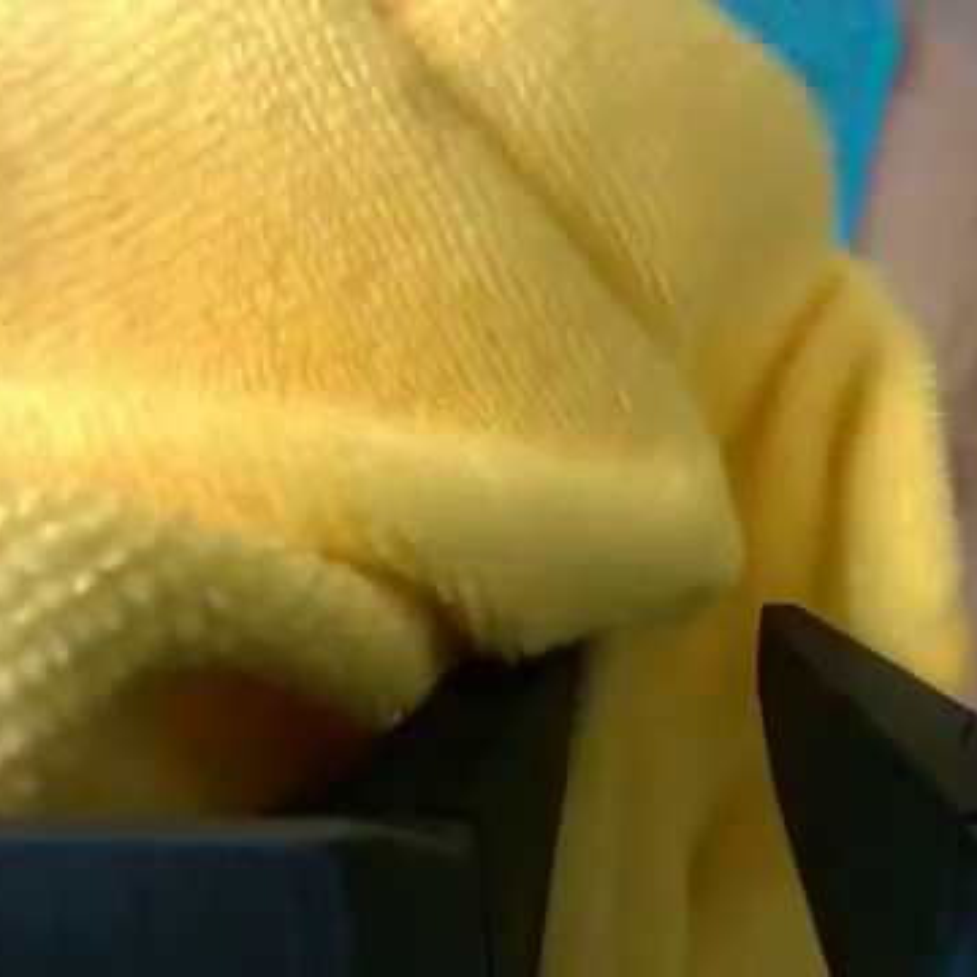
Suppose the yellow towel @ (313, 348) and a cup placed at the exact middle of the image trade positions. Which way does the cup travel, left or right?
left
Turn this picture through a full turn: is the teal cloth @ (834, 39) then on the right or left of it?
right
